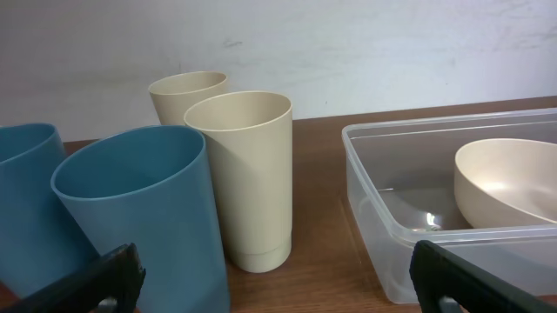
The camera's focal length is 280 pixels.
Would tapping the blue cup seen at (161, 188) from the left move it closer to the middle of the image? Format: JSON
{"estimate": "yes"}

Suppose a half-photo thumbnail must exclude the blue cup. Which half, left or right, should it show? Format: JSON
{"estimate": "right"}

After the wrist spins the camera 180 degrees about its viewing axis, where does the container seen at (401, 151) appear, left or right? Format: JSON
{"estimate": "left"}

